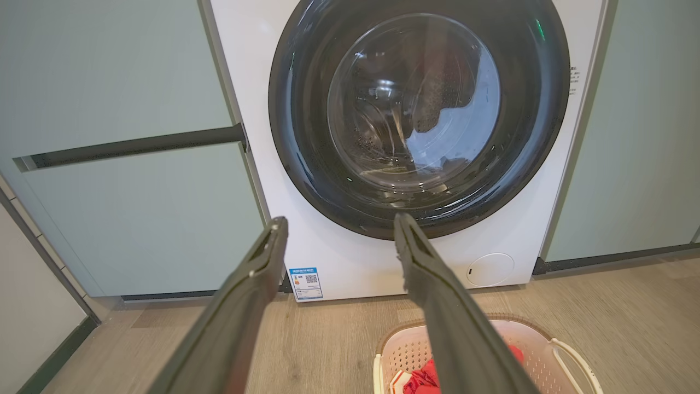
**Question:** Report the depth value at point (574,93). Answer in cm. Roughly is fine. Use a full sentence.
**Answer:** Point (574,93) lies at roughly 45cm from the camera.

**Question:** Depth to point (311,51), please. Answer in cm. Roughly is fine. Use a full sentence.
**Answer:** Point (311,51) is at a depth of 40cm.

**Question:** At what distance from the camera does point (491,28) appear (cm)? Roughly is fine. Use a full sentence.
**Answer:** Looking through the camera, point (491,28) is about 39cm away.

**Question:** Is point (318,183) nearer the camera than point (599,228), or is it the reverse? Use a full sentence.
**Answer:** Comparing how far point (318,183) and point (599,228) are from the camera, the nearer is point (318,183).

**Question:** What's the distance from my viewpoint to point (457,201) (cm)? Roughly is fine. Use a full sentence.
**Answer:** The range from the camera to point (457,201) is 52cm.

